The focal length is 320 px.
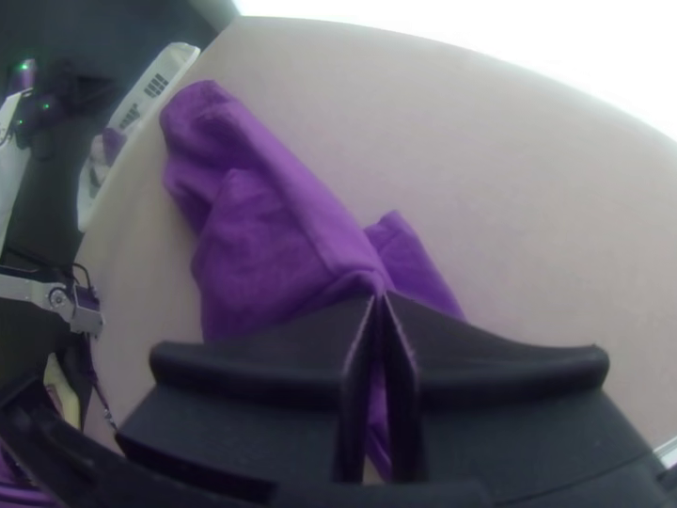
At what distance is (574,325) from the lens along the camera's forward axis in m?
0.190

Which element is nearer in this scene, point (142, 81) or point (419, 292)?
point (419, 292)

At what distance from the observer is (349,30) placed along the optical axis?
390mm

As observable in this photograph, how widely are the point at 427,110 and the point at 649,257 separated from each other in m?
0.255

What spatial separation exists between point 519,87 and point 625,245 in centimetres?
18.8

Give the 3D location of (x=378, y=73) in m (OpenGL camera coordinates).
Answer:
(0.043, 0.212, -0.338)

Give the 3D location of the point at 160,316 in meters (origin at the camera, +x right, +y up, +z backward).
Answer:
(-0.247, -0.092, -0.393)

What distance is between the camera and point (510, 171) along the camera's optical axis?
0.241 m

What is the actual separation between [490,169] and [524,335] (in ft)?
0.469

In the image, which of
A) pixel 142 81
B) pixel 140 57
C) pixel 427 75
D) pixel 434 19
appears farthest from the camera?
pixel 140 57

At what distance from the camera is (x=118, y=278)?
47.9cm

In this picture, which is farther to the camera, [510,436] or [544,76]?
[544,76]

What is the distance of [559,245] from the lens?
20.9 cm

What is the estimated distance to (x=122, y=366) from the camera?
42.0 centimetres

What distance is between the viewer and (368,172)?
0.305 m

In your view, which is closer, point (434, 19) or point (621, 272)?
point (621, 272)

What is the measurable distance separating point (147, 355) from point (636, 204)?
0.593 metres

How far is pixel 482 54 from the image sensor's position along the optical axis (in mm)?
282

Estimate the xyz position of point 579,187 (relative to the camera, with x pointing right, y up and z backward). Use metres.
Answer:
(0.199, 0.050, -0.209)

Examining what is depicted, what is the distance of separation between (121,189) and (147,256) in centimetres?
24.9

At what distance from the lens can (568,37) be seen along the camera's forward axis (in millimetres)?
262

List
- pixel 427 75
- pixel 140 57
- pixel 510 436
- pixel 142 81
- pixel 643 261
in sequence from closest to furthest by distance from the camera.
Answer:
1. pixel 510 436
2. pixel 643 261
3. pixel 427 75
4. pixel 142 81
5. pixel 140 57

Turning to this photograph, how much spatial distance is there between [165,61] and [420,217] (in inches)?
41.65
